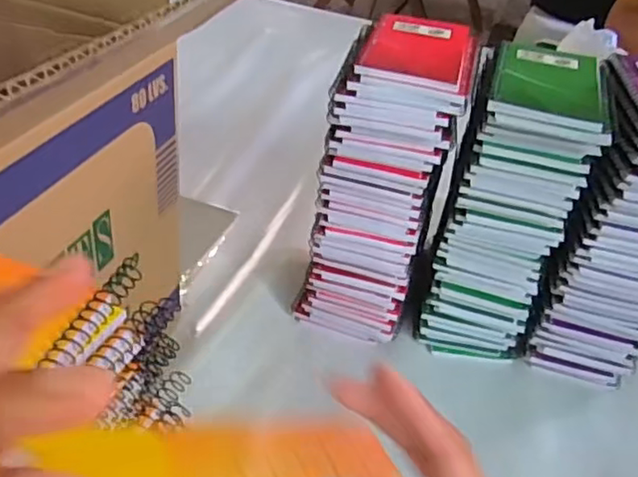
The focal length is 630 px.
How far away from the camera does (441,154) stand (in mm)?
519

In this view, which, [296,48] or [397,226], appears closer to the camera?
[397,226]

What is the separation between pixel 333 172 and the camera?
0.542m

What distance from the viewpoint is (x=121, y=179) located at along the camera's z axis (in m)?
0.441

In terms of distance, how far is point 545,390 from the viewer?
60.6cm

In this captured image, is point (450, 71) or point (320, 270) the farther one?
point (320, 270)

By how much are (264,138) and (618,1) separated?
89.8 centimetres

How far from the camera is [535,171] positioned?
49.7cm

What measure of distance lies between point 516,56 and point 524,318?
0.233 meters

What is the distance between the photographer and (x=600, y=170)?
0.517 meters

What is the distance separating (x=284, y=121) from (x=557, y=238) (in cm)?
60.4

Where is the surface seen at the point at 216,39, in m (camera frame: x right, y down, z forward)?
(-0.199, -0.385, 1.218)

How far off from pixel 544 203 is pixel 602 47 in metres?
0.695

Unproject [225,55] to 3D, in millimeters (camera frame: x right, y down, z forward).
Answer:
(-175, -345, 1182)

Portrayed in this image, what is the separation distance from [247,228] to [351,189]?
22.0cm

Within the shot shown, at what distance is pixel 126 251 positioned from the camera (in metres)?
0.476

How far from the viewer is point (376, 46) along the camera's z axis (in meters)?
0.520

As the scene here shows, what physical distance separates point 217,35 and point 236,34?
39 millimetres

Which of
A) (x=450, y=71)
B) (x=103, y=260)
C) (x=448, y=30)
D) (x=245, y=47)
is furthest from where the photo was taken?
(x=245, y=47)

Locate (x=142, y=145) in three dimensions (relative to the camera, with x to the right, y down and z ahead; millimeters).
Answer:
(-127, -67, 453)

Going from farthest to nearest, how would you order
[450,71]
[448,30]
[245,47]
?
[245,47] > [448,30] > [450,71]

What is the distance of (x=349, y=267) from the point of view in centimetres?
59.4

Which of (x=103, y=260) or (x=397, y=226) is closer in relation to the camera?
(x=103, y=260)
